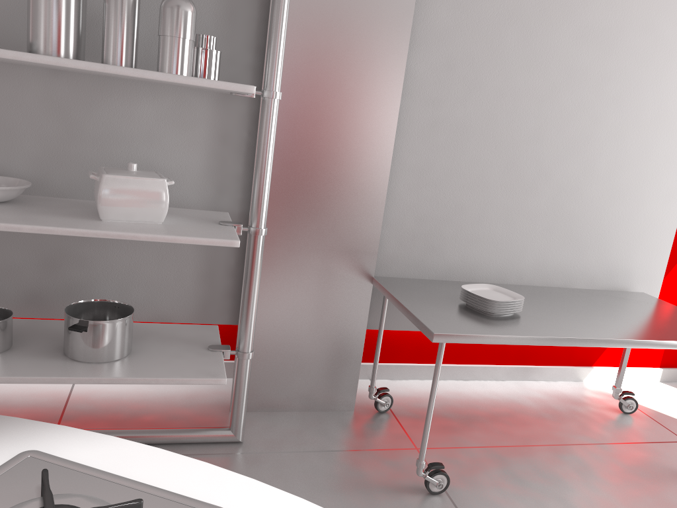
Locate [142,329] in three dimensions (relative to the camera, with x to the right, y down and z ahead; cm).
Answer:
(-82, 31, 244)

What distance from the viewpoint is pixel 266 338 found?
2648 millimetres

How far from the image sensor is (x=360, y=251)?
2.66 meters

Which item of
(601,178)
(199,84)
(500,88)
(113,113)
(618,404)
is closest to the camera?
(199,84)

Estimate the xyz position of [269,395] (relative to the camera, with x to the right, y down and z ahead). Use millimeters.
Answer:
(-321, 659, 2723)

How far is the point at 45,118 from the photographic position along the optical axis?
2.27 metres

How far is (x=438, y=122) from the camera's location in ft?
8.78

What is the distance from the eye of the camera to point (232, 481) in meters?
0.78

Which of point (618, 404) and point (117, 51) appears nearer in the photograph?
point (117, 51)

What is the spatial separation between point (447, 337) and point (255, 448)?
3.16 ft

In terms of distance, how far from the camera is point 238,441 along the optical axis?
2.44 meters

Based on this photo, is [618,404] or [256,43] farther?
[618,404]

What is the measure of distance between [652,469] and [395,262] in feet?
4.96

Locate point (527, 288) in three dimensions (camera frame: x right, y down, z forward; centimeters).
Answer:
(94, 17, 290)

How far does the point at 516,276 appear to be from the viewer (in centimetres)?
298

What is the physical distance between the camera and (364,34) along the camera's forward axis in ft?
7.96

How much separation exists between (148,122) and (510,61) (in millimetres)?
1628

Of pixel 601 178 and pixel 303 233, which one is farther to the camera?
pixel 601 178

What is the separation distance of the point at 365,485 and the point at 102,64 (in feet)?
5.77

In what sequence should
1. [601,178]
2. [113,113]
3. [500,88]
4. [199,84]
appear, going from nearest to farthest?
[199,84] → [113,113] → [500,88] → [601,178]

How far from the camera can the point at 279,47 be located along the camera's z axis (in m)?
2.09

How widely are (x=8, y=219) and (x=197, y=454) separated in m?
1.14

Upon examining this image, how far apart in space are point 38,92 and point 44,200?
0.42 meters
